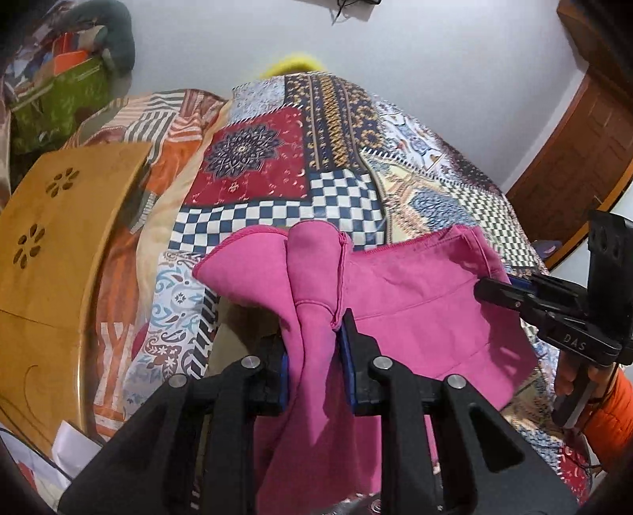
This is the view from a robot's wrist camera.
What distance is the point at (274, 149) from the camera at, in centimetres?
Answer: 31 centimetres
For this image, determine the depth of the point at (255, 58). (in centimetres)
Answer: 85 centimetres
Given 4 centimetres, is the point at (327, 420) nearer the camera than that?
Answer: No
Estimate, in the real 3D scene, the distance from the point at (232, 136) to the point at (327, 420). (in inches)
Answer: 15 inches
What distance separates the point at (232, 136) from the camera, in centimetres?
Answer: 34 centimetres
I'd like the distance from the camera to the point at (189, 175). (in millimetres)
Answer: 315 millimetres
